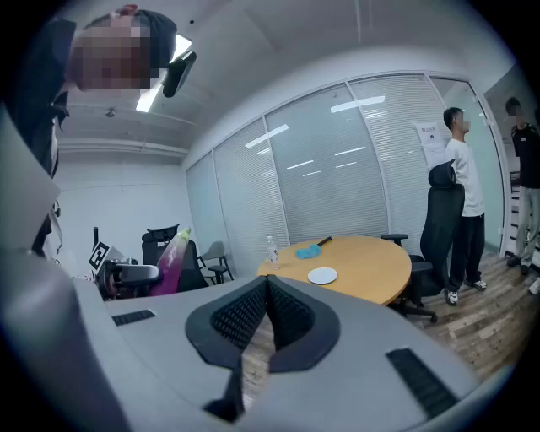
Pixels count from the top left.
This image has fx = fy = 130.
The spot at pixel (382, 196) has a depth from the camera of 0.99 m.
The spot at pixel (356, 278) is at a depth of 0.51 m.
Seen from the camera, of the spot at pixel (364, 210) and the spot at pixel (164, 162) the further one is the spot at pixel (164, 162).
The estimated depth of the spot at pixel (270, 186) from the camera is 1.59 m.
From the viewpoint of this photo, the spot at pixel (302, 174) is 1.37 m away.
